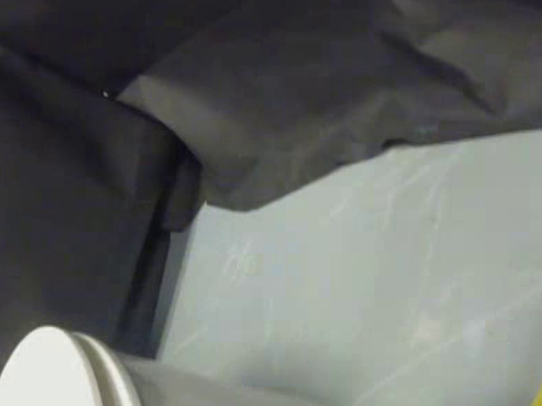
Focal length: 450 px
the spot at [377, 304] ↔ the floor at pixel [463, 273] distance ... 0.11m
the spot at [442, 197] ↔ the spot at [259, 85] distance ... 0.33m
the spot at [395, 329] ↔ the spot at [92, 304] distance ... 0.51m
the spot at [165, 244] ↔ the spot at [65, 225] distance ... 0.23m
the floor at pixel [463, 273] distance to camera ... 0.40m
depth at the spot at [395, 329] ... 0.43m
